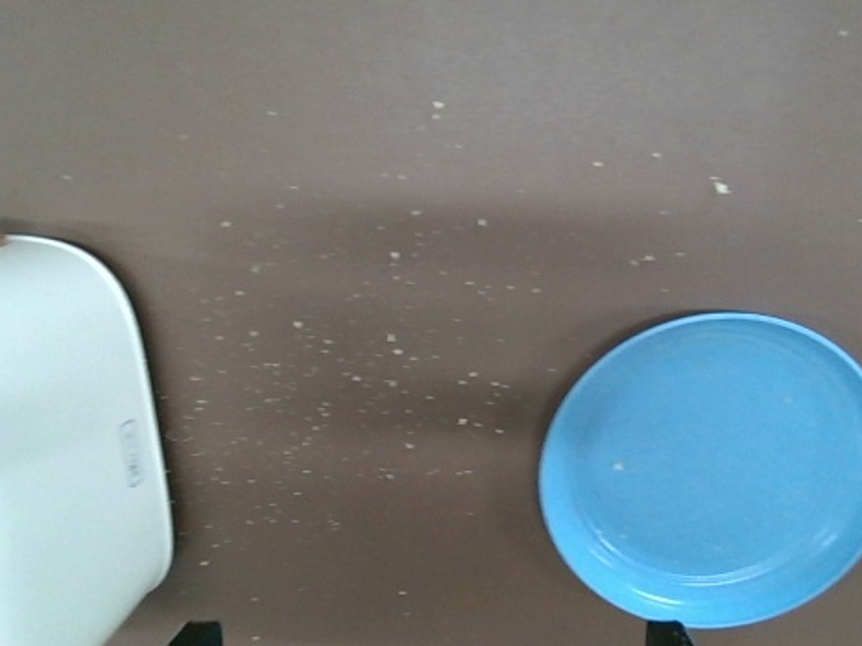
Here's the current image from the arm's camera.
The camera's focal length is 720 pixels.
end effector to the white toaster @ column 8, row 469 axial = 14 centimetres.
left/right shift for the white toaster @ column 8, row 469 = Left: 19 centimetres.
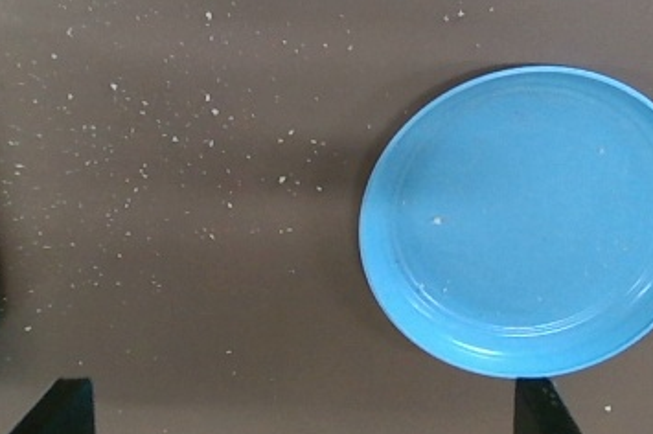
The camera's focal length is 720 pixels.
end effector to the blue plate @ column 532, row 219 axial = 26 centimetres.
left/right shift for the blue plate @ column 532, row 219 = Right: 12 centimetres.
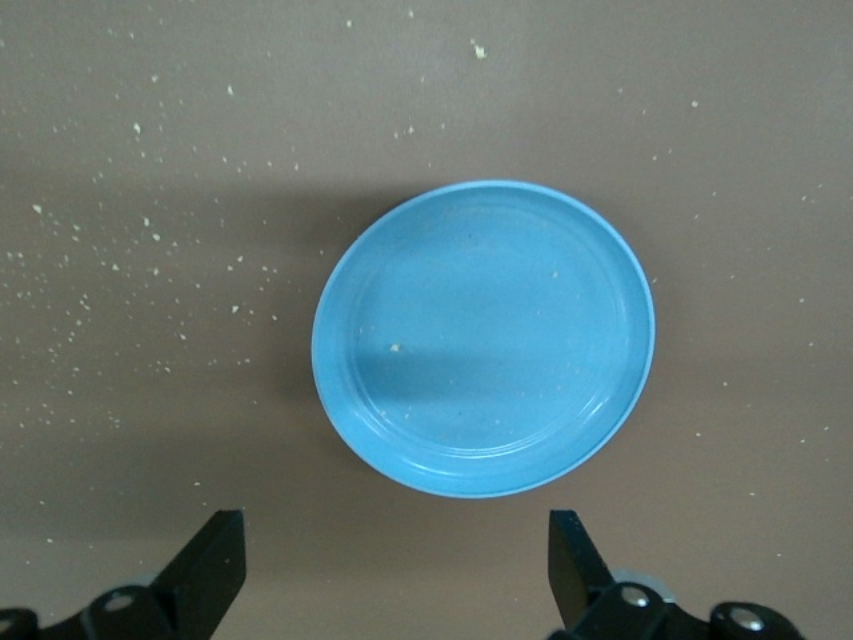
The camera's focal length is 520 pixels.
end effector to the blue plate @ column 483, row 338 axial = 15 centimetres.
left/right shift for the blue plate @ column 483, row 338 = Right: 4 centimetres.
